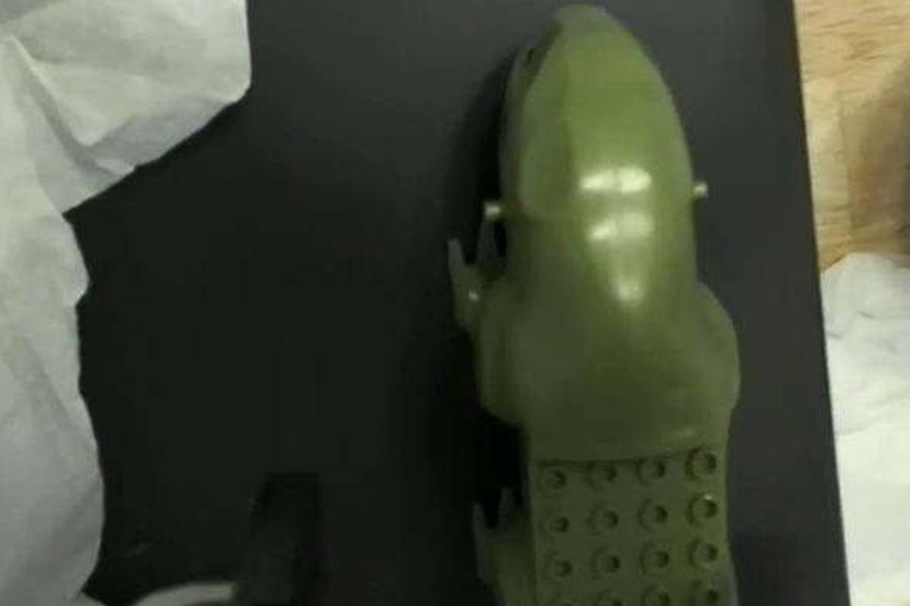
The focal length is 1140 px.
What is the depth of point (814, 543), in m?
0.258
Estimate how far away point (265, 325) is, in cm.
22.8
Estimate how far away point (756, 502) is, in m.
0.253
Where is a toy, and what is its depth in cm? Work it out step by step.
Location: (605, 358)
Opposite edges: (479, 399), (738, 374)
Span in pixels = √((738 − 479)² + (399 − 374)²) = 260 px
Real span ≈ 4.5 cm
Distance from the camera = focal length × real span / span in pixels = 1140 × 4.5 / 260 = 19.7 cm
